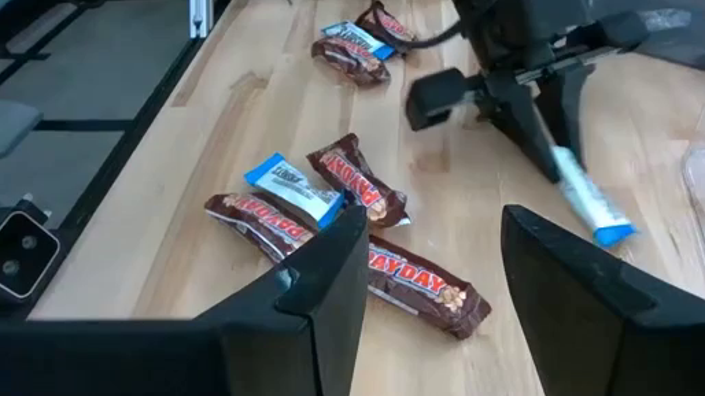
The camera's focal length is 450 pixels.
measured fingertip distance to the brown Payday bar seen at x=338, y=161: 23.0 centimetres
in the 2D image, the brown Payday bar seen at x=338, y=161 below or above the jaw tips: above
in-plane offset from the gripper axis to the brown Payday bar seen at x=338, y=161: 5.9 centimetres left / 6.6 centimetres down
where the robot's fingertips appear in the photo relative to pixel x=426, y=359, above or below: above
